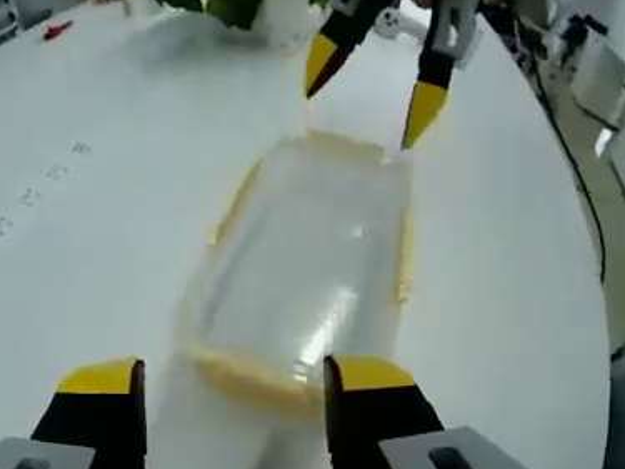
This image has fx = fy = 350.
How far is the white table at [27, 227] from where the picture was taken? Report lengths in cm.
24.3 cm

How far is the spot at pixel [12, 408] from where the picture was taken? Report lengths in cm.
15.4 cm

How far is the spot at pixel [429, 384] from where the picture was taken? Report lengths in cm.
22.5 cm

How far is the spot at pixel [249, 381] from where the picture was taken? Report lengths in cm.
19.9 cm

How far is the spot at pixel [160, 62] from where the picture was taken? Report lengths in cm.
45.6 cm

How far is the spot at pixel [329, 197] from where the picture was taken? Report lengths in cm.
32.1 cm

